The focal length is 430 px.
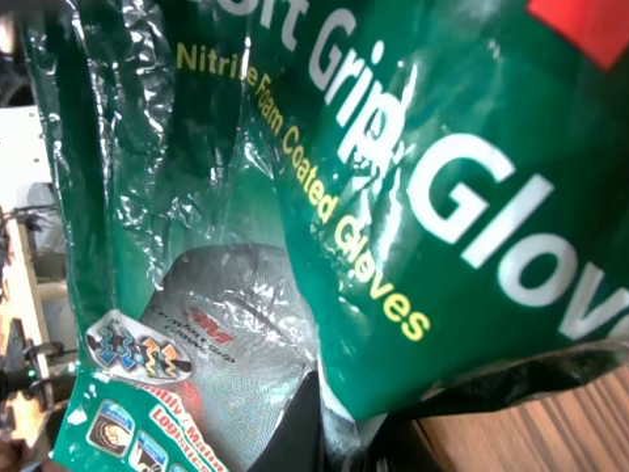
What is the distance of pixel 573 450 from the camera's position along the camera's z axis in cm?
26.3

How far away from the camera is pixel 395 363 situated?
59mm

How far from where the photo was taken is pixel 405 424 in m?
0.066

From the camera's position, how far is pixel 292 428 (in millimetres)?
67

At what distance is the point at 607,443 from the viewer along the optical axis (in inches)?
9.75

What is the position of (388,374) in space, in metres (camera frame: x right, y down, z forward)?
(0.011, 0.020, 0.060)

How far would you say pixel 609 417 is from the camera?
0.246 meters

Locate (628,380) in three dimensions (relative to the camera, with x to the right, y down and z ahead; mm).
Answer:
(188, 87, 238)

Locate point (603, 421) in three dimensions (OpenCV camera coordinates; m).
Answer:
(0.180, 0.116, 0.249)

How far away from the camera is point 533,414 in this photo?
11.04 inches

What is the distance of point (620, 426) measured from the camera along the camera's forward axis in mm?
242

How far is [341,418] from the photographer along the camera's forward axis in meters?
0.066
